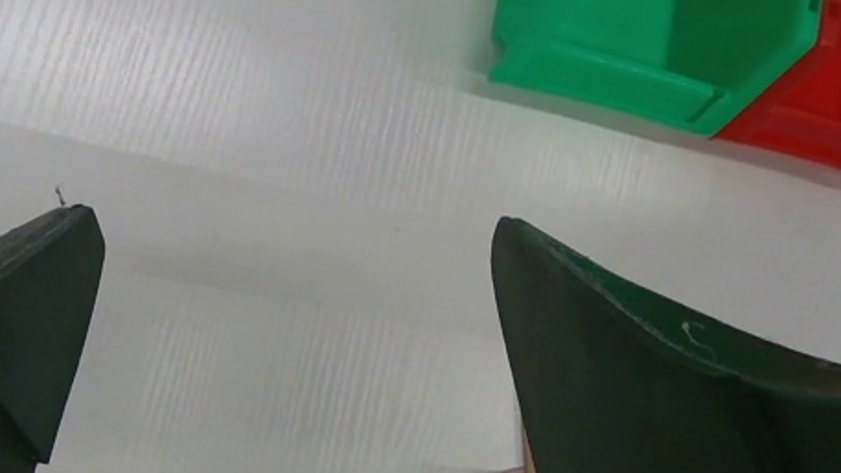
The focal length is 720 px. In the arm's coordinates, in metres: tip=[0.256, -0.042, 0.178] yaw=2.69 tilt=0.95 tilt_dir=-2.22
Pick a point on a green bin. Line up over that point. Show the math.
Green bin: at (645, 19)
Spot straight below the gripper: (205, 195)
Gap right in the image ~ 0.223 m
Gap up in the image ~ 0.089 m
Image right, in the arm's axes = (cos(yaw), sin(yaw)) = (cos(2.69), sin(2.69)) = (-0.900, 0.436)
Image up, in the arm's axes = (-sin(yaw), cos(yaw)) = (-0.436, -0.900)
Move = gap right * image right + gap up * image up = 0.223 * (-0.900, 0.436) + 0.089 * (-0.436, -0.900) = (-0.240, 0.017) m
New position = tip + move = (0.256, -0.042) + (-0.240, 0.017) = (0.016, -0.025) m
Distance to move = sqrt((-0.240)**2 + 0.017**2) = 0.241 m
Lined up before the move (within 0.02 m)? 0.241 >= 0.02, so no
